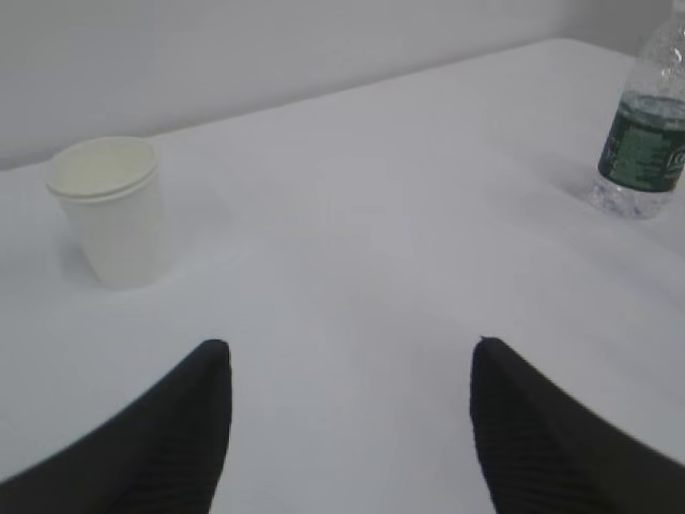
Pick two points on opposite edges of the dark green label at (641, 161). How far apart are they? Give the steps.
True size ≈ 5.1 cm
Edges: (631, 187), (655, 126)
Size in the image = √((655 − 631)² + (187 − 126)²) = 66 px
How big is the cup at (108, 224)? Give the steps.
True size ≈ 10.3 cm
Edges: (97, 139), (117, 287)
Size in the image = √((117 − 97)² + (287 − 139)²) = 149 px
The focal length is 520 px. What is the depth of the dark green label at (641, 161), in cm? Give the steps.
Depth = focal length × true size / size in the image = 520 × 5.1 / 66 = 40.2 cm
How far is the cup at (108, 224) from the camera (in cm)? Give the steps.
Depth = focal length × true size / size in the image = 520 × 10.3 / 149 = 35.9 cm
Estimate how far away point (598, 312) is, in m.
0.350
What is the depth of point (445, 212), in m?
0.446
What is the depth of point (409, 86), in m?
0.676
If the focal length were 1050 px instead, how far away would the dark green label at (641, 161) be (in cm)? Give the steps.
Depth = focal length × true size / size in the image = 1050 × 5.1 / 66 = 81.1 cm
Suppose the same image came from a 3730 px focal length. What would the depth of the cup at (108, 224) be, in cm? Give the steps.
Depth = focal length × true size / size in the image = 3730 × 10.3 / 149 = 257.8 cm
